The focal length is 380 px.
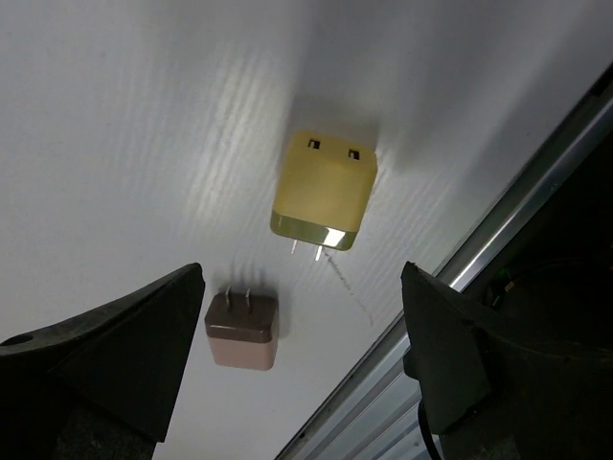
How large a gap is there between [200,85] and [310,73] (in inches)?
1.97

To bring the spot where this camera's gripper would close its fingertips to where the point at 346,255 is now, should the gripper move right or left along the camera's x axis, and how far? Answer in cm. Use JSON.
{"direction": "right", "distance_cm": 2.3}

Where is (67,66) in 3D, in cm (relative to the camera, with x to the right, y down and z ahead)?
(-11.2, -7.3, 16.9)

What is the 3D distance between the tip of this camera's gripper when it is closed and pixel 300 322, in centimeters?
10.9

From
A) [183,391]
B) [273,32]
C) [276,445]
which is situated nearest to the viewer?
[273,32]

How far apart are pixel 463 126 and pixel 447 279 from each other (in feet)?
0.292

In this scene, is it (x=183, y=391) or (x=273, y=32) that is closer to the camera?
(x=273, y=32)

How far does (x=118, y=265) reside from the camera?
0.236m

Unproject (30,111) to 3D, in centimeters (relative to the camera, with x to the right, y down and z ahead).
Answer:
(-14.0, -5.7, 18.3)

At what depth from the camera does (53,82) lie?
0.174m

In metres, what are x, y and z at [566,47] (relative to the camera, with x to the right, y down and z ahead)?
(0.098, -0.070, 0.145)

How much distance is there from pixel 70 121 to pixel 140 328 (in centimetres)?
13.9

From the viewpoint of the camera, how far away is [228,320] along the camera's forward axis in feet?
0.736

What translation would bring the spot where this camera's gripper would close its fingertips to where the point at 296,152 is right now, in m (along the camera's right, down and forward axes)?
(-0.002, -0.050, 0.009)

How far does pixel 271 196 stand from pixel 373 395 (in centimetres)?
18.2

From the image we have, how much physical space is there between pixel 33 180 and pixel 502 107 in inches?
9.52

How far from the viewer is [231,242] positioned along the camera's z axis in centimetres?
21.7

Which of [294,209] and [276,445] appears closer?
[294,209]

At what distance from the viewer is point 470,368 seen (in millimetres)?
81

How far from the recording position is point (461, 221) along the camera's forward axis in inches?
7.61

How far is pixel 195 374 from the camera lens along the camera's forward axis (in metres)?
0.295

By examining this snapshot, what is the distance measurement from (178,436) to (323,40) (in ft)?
1.213

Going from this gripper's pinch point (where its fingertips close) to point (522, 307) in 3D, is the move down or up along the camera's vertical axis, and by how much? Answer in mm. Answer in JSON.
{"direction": "down", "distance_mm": 19}

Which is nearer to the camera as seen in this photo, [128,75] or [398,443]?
[128,75]

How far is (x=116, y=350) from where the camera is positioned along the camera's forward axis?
0.086m

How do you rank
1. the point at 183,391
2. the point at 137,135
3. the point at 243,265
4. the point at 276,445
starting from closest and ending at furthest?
the point at 137,135 < the point at 243,265 < the point at 183,391 < the point at 276,445

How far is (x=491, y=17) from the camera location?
0.465 feet
